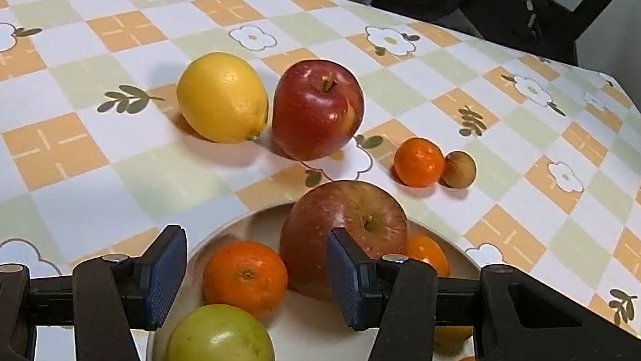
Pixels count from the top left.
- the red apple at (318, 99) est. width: 2.3 in
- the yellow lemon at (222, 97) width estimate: 2.1 in
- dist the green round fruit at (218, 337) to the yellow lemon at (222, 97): 6.2 in
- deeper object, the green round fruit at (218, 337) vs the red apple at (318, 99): the red apple
